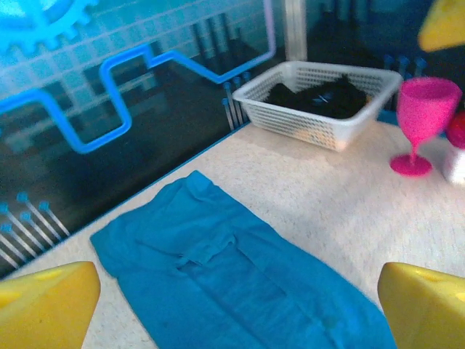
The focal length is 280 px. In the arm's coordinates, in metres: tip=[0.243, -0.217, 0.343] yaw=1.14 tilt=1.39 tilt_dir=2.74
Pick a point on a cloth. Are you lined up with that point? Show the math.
Cloth: pixel (208, 278)
Where the gripper would land if it went straight down: below the image
Error right in the image ≈ -0.100 m
Error up in the image ≈ 0.211 m
Image right, in the arm's axes = (cos(yaw), sin(yaw)) = (cos(1.14), sin(1.14)) = (0.418, 0.909)
Image up, in the arm's axes = (-sin(yaw), cos(yaw)) = (-0.909, 0.418)
Move = error right × image right + error up × image up = -0.100 × (0.418, 0.909) + 0.211 × (-0.909, 0.418) = (-0.234, -0.003) m
Goal = tip + move = (0.243, -0.217) + (-0.234, -0.003) = (0.009, -0.220) m
Length of the move = √((-0.234)² + (-0.003)²) = 0.234 m
Lined up (within 0.02 m)? 0.234 ≥ 0.02, so no
